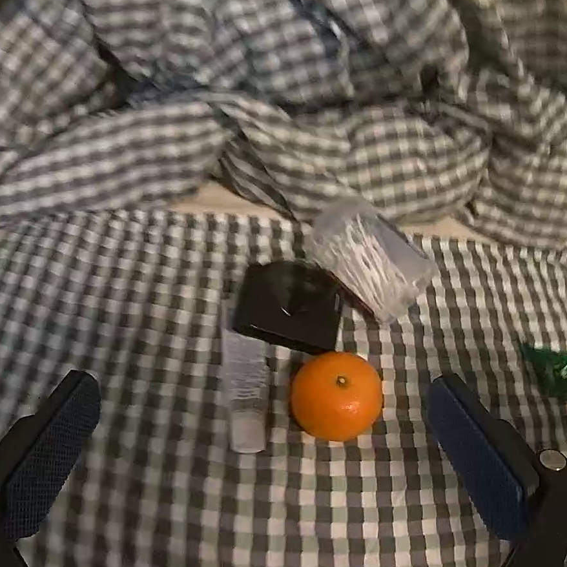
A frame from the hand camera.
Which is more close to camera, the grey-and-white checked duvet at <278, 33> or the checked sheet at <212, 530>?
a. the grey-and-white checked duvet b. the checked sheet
b
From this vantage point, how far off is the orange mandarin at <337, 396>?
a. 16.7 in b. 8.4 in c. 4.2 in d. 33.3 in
b
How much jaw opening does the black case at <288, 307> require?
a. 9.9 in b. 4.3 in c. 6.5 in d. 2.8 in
d
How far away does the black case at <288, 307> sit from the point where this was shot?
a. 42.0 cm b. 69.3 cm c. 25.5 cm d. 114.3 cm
c
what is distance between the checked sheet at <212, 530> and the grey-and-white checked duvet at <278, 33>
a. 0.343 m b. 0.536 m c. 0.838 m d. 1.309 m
a
